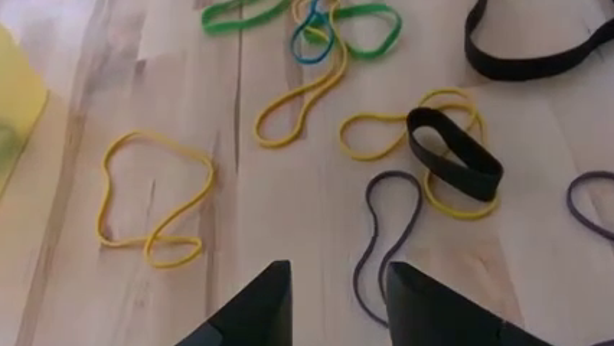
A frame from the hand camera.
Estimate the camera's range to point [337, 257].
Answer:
Somewhere near 23.1 centimetres.
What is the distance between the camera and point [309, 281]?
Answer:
The camera is 22.8 centimetres from point [309, 281].
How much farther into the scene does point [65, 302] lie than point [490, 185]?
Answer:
4.1 centimetres behind.
